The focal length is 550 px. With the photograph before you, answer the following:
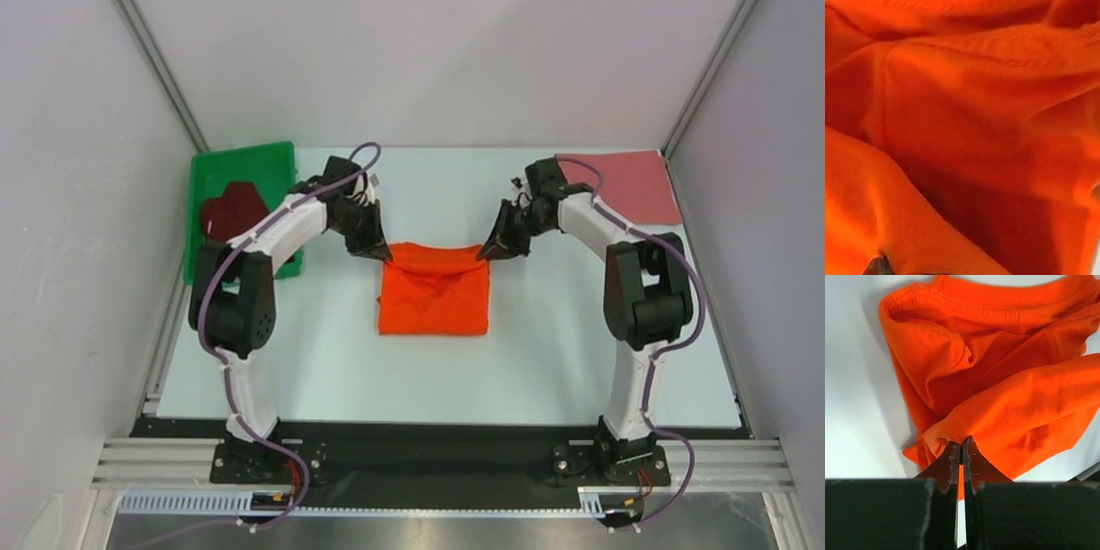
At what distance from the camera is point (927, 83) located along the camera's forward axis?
0.21 metres

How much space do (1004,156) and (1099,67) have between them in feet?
0.18

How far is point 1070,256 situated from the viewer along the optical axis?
0.22 meters

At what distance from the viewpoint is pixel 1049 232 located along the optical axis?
21.9 cm

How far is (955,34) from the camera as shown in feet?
0.66

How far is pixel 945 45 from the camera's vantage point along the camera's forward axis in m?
0.20

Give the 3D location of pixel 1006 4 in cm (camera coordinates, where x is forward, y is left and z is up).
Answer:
(18.5, -1.4, 4.5)

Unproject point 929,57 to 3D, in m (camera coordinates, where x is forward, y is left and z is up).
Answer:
(0.206, 0.013, 0.031)

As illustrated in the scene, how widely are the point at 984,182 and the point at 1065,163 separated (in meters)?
0.03

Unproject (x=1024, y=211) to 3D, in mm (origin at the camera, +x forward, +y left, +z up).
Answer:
(220, -25, -32)

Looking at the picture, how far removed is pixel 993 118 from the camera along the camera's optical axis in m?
0.21

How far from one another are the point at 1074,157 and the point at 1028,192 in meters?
0.02

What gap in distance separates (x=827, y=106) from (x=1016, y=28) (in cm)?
10.3

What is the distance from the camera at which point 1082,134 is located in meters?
0.20

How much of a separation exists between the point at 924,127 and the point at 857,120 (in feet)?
0.12

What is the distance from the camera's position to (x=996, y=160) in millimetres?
217

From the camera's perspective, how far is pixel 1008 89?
0.649 ft

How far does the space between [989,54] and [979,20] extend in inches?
0.51
